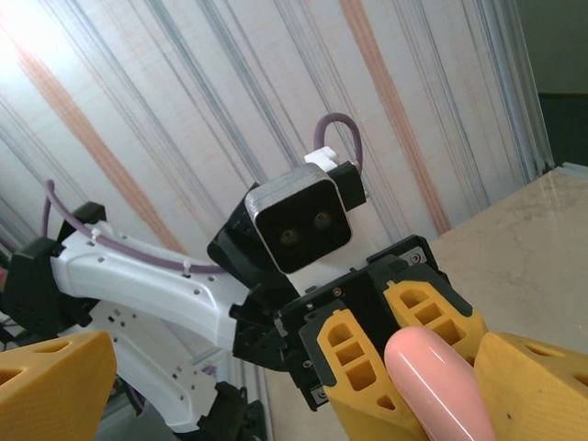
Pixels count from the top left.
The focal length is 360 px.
I'm aiming for the pink case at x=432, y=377: left or right from here? Answer: right
how much further does the gripper need to advance to be level with the pink case
In centimetres, please. Just the number. Answer: 0.8
In the image seen by the wrist camera, must the arm shift upward or downward to aim at the pink case? Answer: down
